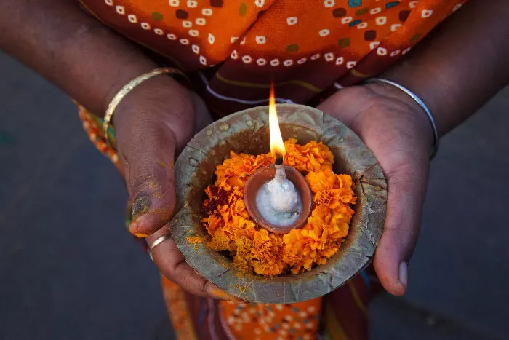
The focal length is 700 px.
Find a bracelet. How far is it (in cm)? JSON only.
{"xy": [129, 89], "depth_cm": 47.1}
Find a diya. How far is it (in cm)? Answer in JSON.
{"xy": [277, 202], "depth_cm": 41.9}
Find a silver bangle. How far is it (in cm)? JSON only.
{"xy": [421, 105], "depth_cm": 47.5}
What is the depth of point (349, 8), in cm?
42.4
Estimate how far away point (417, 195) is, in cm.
43.3
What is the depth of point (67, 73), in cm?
49.0
